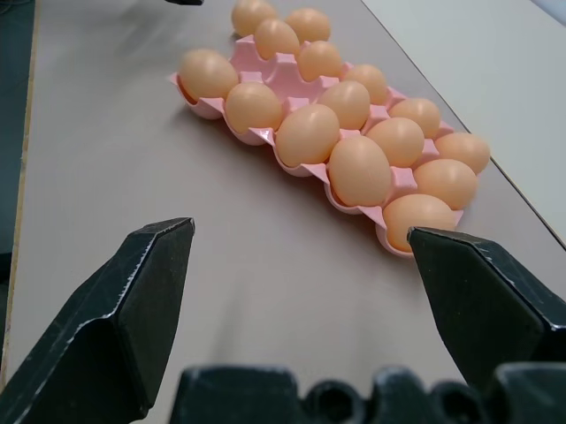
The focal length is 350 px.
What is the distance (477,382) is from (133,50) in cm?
34.7

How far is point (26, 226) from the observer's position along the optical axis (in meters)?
0.197

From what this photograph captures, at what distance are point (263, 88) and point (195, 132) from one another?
0.063 meters

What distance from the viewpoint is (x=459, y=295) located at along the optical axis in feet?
0.254

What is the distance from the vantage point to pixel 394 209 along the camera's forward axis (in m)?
0.216

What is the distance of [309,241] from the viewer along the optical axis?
0.227m

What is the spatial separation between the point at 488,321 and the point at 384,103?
0.256 metres

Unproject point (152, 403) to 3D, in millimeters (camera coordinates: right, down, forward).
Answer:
(-25, 38, 68)

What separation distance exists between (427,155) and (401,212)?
69mm

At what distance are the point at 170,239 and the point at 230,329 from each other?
0.376 ft

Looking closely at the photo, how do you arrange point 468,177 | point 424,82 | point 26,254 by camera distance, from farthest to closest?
point 424,82
point 468,177
point 26,254

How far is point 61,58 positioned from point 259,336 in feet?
0.911

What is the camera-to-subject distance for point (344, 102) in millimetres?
254

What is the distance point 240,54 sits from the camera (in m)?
0.309

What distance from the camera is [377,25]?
0.447 metres

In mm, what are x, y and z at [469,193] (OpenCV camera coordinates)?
(129, -11, 237)

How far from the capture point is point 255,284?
0.653 ft

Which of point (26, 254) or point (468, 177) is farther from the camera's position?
point (468, 177)

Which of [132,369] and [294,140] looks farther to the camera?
[294,140]

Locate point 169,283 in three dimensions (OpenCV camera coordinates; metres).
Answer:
(-0.025, 0.017, 0.080)

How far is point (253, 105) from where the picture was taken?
0.775 ft

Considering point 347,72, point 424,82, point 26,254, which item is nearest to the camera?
point 26,254
